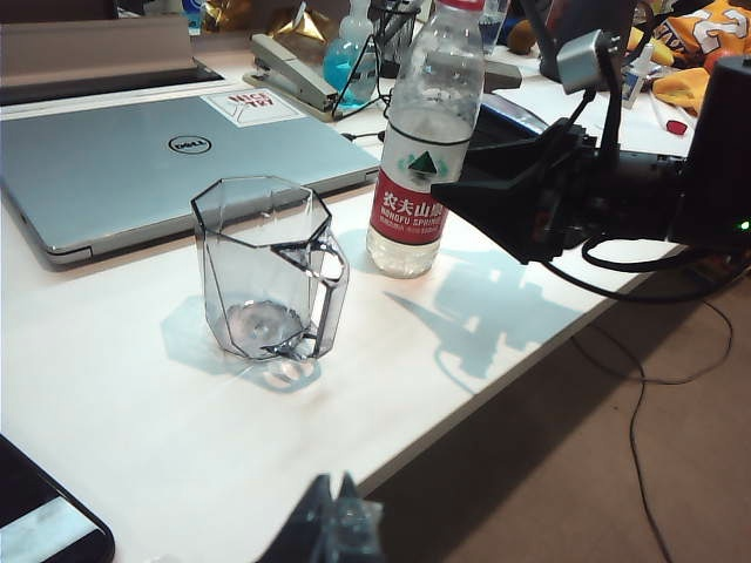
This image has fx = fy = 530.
The forward distance from the fingertips along the tool axis to the mug is 203 mm.
The lateral move that lines the hand up with the mug is 60 mm to the left.
